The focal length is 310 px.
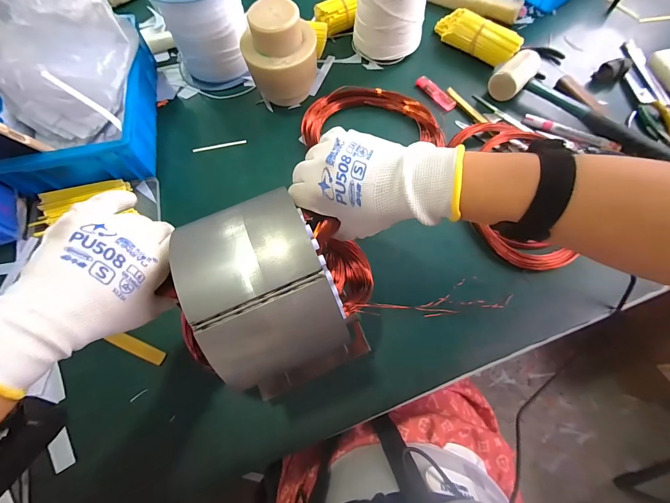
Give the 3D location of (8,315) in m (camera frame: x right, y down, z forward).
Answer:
(-0.203, 0.040, 0.195)

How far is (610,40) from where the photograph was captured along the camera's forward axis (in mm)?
569

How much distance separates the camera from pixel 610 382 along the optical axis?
1.019 meters

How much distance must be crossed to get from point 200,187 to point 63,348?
0.330 metres

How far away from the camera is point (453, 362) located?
0.412 meters

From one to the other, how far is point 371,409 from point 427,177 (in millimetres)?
281

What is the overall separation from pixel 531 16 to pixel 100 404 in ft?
3.073

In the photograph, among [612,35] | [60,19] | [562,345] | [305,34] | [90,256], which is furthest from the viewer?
[562,345]

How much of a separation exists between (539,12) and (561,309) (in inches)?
22.55

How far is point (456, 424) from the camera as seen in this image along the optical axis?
0.463m

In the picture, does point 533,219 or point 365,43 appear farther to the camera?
point 365,43

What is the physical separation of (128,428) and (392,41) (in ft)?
2.192

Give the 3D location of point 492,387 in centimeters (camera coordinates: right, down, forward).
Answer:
(54.0, 46.7, 107.3)

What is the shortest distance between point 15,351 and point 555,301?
21.21 inches

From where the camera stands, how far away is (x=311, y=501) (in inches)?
15.94

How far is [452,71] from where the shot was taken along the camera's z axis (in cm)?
55.5

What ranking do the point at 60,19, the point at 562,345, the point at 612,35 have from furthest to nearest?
the point at 562,345
the point at 612,35
the point at 60,19

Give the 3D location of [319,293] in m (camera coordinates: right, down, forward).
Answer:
(-0.011, 0.031, 0.228)

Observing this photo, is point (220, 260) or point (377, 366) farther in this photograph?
point (377, 366)

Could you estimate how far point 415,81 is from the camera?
545 mm

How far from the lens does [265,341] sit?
22.7 centimetres

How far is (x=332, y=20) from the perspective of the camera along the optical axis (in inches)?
22.25

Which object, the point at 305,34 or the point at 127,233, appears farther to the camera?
the point at 305,34
